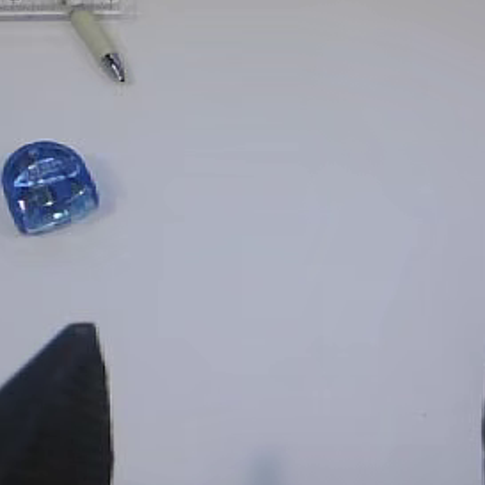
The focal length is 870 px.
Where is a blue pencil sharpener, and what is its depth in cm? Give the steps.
Location: (47, 182)
Edge pixels: (5, 198), (88, 171)
Size in pixels = sqrt((88 - 5)^2 + (198 - 171)^2) = 87 px
Real size ≈ 3.6 cm
Depth = focal length * real size / size in pixels = 870 * 3.6 / 87 = 36.0 cm
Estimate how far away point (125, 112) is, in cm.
42.8
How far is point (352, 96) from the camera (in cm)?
44.4
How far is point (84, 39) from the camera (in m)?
0.451
